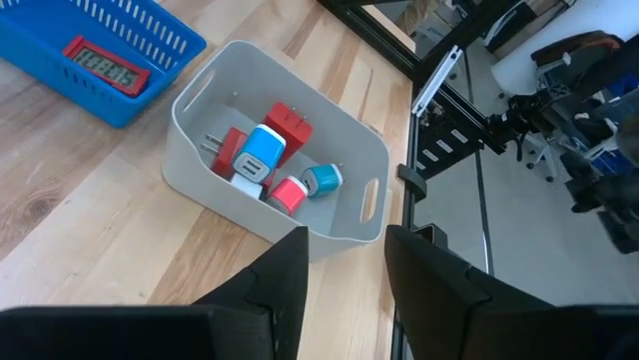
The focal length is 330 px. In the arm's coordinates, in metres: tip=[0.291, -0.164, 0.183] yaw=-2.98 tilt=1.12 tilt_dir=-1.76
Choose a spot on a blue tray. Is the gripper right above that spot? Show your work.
Blue tray: pixel (130, 26)
Where the gripper would land: (184, 341)
Gap right in the image: about -0.129 m
Gap up in the image: about 0.257 m
Image right, in the arm's axes = (cos(yaw), sin(yaw)) = (cos(-2.98), sin(-2.98)) = (-0.987, -0.161)
Image up, in the arm's axes = (-sin(yaw), cos(yaw)) = (0.161, -0.987)
Move = gap right * image right + gap up * image up = -0.129 * (-0.987, -0.161) + 0.257 * (0.161, -0.987) = (0.169, -0.233) m
New position = tip + move = (0.291, -0.164) + (0.169, -0.233) = (0.460, -0.397) m
Distance to move = sqrt(0.169^2 + (-0.233)^2) = 0.288 m
Lined up (within 0.02 m)? 0.288 >= 0.02, so no
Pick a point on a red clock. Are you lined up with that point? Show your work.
Red clock: pixel (127, 76)
Where the gripper would land: (184, 341)
Gap right in the image: about -0.113 m
Gap up in the image: about 0.205 m
Image right, in the arm's axes = (cos(yaw), sin(yaw)) = (cos(-2.98), sin(-2.98)) = (-0.987, -0.161)
Image up, in the arm's axes = (-sin(yaw), cos(yaw)) = (0.161, -0.987)
Move = gap right * image right + gap up * image up = -0.113 * (-0.987, -0.161) + 0.205 * (0.161, -0.987) = (0.145, -0.184) m
New position = tip + move = (0.291, -0.164) + (0.145, -0.184) = (0.436, -0.348) m
Distance to move = sqrt(0.145^2 + (-0.184)^2) = 0.234 m
Lined up (within 0.02 m)? 0.234 >= 0.02, so no
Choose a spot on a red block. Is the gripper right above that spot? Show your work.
Red block: pixel (283, 120)
Where the gripper would land: (184, 341)
Gap right in the image: about 0.027 m
Gap up in the image: about 0.191 m
Image right, in the arm's axes = (cos(yaw), sin(yaw)) = (cos(-2.98), sin(-2.98)) = (-0.987, -0.161)
Image up, in the arm's axes = (-sin(yaw), cos(yaw)) = (0.161, -0.987)
Move = gap right * image right + gap up * image up = 0.027 * (-0.987, -0.161) + 0.191 * (0.161, -0.987) = (0.004, -0.193) m
New position = tip + move = (0.291, -0.164) + (0.004, -0.193) = (0.295, -0.357) m
Distance to move = sqrt(0.004^2 + (-0.193)^2) = 0.193 m
Lined up (within 0.02 m)? 0.193 >= 0.02, so no
